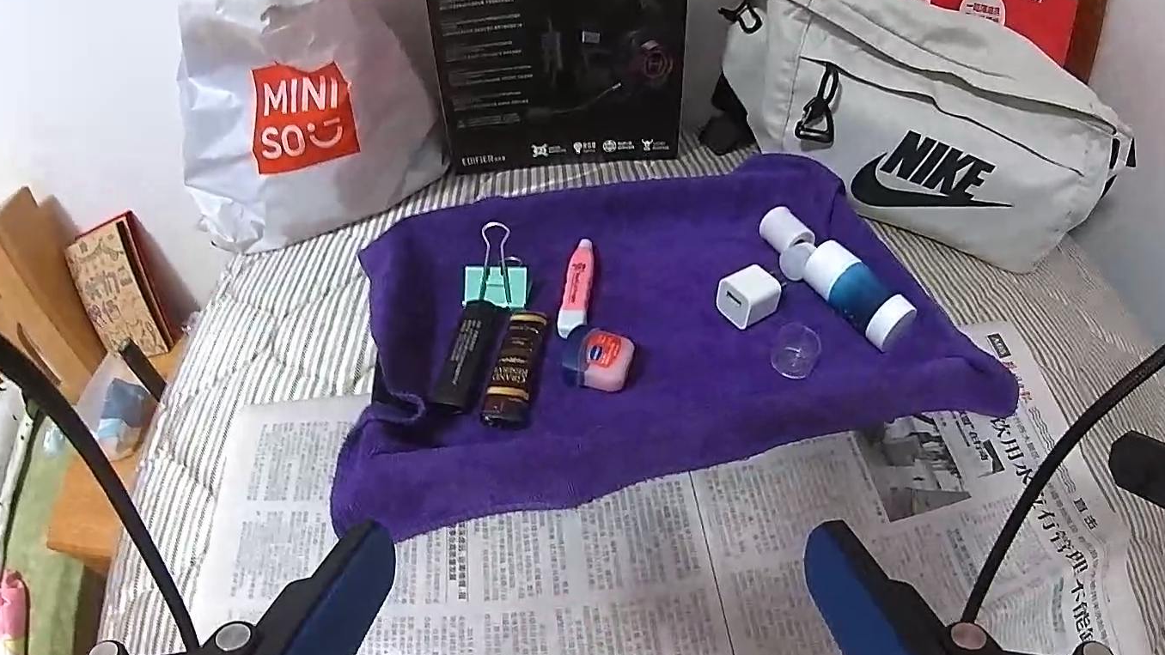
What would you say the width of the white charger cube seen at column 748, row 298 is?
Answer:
1.6 in.
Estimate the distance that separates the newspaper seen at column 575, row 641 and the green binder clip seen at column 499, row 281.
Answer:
8.6 in.
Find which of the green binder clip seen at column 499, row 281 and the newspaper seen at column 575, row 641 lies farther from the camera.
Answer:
The green binder clip.
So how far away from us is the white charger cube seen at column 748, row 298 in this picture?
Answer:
11.8 in.
